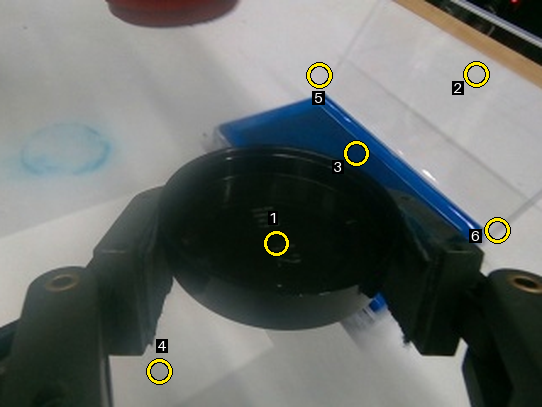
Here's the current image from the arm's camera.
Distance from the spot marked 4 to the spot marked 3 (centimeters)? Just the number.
15.7
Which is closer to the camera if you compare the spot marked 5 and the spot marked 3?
spot marked 3
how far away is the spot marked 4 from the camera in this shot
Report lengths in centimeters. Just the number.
14.0
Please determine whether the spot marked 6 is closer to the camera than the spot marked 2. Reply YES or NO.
YES
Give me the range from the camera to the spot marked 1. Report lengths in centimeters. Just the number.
8.3
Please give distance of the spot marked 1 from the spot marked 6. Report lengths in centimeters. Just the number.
19.2
